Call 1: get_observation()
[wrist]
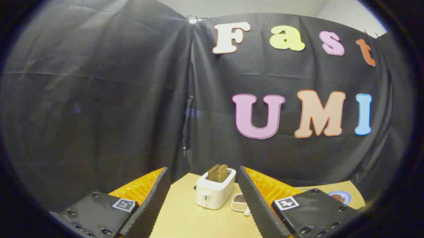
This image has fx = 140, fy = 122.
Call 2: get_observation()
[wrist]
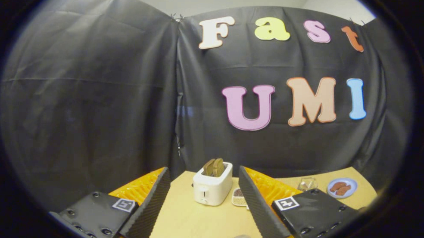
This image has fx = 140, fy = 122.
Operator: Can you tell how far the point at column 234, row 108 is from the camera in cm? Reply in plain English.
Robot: The point at column 234, row 108 has a depth from the camera of 85.7 centimetres.
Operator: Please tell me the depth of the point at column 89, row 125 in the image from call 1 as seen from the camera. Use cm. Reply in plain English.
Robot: The camera is separated from the point at column 89, row 125 in the image from call 1 by 44.1 centimetres.
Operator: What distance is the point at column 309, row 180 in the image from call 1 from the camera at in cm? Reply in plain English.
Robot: The point at column 309, row 180 in the image from call 1 has a depth from the camera of 70.2 centimetres.
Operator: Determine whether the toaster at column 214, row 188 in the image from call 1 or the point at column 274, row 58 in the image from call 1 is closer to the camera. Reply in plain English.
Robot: Depth-wise, of the toaster at column 214, row 188 in the image from call 1 and the point at column 274, row 58 in the image from call 1, the nearer is the toaster at column 214, row 188 in the image from call 1.
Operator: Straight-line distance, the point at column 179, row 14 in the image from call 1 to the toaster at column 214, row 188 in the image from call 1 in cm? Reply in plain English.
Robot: Between the point at column 179, row 14 in the image from call 1 and the toaster at column 214, row 188 in the image from call 1, the distance is 136.5 centimetres.
